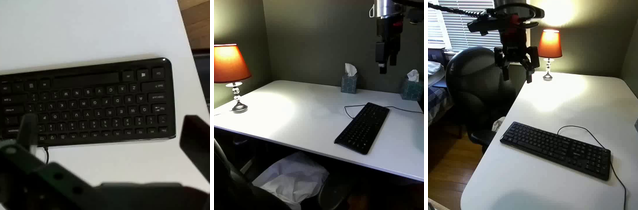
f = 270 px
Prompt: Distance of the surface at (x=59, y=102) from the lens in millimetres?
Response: 459mm

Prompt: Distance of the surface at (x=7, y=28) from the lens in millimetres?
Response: 444mm

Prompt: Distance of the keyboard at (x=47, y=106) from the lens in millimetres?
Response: 460mm

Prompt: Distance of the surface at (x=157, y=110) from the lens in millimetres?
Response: 465mm

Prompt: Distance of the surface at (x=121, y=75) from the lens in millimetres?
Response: 454mm

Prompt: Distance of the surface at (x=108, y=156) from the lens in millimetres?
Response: 511mm

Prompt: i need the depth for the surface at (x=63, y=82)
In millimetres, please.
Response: 453mm

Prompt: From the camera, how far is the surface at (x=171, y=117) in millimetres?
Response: 469mm

